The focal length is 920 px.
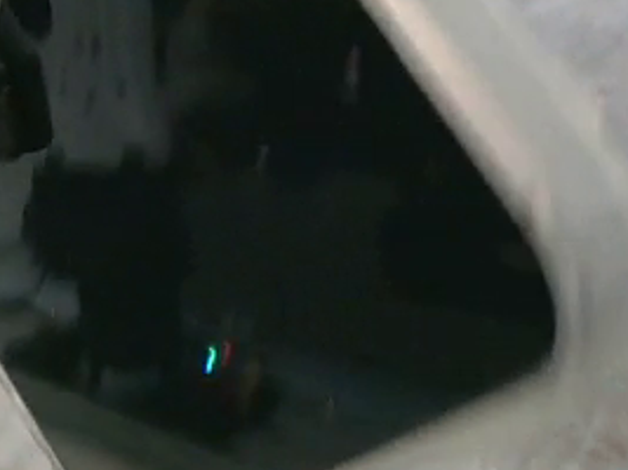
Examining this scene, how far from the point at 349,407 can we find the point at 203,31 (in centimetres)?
3.7

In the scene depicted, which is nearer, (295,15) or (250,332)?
(295,15)

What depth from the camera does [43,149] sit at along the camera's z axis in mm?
124

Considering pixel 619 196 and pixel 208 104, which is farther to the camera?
pixel 208 104

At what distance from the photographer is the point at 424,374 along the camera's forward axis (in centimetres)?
7.6

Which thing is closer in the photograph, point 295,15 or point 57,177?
point 295,15

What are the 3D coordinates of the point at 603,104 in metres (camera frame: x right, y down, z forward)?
(0.172, -0.078, 0.556)

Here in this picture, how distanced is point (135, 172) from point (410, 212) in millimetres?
45

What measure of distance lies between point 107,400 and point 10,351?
0.039m

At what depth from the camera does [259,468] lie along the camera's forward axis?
11.0 cm

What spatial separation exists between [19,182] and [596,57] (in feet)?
1.761

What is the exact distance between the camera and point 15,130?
121mm

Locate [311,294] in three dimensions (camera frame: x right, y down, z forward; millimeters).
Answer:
(0, 5, 86)

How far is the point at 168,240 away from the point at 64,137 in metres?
0.023

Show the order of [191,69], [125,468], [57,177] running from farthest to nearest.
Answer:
[125,468] → [57,177] → [191,69]

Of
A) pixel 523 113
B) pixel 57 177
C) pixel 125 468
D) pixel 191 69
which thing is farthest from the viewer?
pixel 125 468

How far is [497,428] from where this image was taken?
0.240 ft

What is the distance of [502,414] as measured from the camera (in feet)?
0.234

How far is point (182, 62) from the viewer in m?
0.087

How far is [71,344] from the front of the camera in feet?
0.476

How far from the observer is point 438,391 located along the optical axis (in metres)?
0.076

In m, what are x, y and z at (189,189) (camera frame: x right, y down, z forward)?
(-0.013, -0.005, 0.096)
